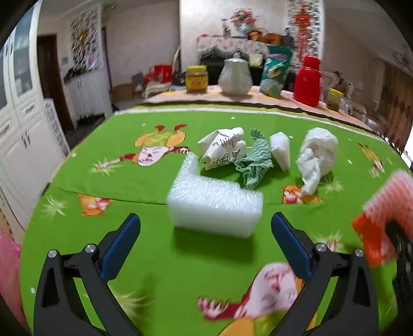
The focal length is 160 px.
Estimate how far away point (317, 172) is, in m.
0.19
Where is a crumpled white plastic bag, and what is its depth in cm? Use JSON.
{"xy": [316, 155], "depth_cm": 20.7}
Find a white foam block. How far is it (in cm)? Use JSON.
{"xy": [214, 206], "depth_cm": 13.0}
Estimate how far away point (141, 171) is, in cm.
23.4
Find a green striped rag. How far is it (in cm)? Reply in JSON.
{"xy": [254, 160], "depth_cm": 20.6}
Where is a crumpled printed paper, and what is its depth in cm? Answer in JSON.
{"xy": [221, 147], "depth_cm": 21.2}
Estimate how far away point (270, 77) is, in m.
0.54
